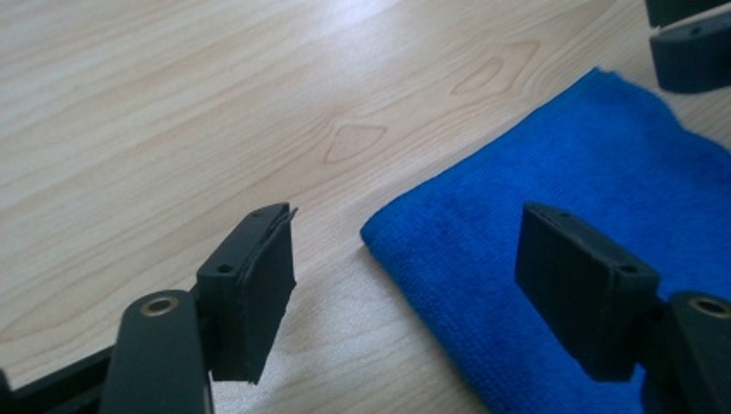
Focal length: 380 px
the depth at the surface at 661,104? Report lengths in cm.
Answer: 16.0 centimetres
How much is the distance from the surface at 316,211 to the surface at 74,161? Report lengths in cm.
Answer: 10.1 centimetres
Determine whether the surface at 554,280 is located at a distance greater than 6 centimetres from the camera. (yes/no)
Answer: yes
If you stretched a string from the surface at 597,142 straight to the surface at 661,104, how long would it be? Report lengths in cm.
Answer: 3.7 centimetres
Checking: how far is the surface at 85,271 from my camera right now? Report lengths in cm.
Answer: 13.1 centimetres
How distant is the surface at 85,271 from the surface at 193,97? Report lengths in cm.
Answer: 8.4 centimetres
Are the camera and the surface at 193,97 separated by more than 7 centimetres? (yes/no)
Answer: yes
